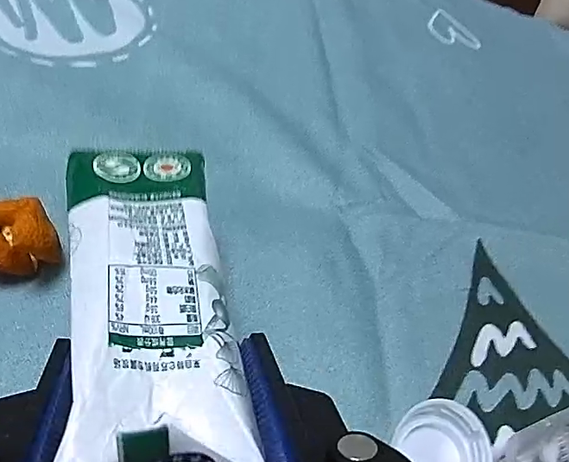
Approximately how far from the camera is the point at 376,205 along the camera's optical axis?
22.7cm

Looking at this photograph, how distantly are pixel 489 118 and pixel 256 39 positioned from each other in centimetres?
14.4

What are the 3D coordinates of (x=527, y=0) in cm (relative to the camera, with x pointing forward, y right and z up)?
(182.6, 102.1, 87.9)

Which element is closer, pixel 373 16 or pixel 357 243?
pixel 357 243

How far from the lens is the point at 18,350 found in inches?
5.86

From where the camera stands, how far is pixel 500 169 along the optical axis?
0.269 metres

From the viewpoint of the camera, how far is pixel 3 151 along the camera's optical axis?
0.630 ft

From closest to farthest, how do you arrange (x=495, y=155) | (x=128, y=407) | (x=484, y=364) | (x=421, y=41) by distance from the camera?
(x=128, y=407) < (x=484, y=364) < (x=495, y=155) < (x=421, y=41)

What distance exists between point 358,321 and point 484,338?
56 millimetres

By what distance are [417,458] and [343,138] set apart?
146mm

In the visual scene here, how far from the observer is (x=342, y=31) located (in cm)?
30.8

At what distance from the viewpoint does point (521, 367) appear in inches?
7.79

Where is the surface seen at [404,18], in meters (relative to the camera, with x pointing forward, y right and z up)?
(0.344, 0.089, 0.144)

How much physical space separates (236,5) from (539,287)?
8.95 inches

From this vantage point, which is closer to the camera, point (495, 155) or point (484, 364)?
point (484, 364)

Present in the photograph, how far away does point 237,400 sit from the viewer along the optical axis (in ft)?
0.316

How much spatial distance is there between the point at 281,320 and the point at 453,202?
0.110 meters

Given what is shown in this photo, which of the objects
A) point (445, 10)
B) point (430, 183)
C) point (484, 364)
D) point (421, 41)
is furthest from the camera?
point (445, 10)

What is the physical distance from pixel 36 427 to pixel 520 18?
476mm

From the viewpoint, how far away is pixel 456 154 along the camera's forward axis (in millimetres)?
264

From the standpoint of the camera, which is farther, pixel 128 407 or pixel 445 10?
pixel 445 10

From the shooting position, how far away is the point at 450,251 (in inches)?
8.78

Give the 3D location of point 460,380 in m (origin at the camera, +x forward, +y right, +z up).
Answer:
(0.187, 0.068, -0.055)
